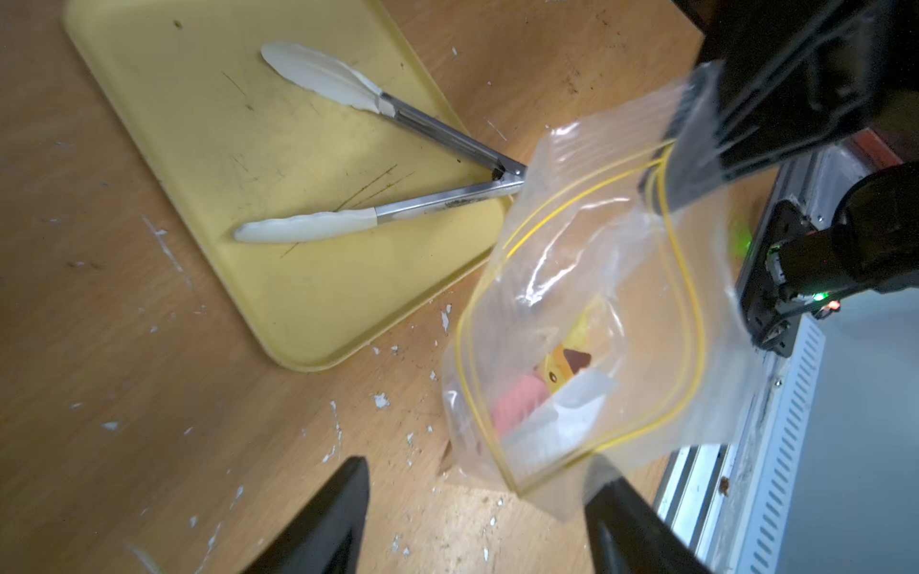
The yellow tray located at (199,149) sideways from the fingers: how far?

195 mm to the left

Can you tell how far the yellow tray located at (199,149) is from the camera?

About 232 mm

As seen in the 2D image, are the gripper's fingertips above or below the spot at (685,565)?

Above

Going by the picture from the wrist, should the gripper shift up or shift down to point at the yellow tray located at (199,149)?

Up

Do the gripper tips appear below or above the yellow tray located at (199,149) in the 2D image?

Below

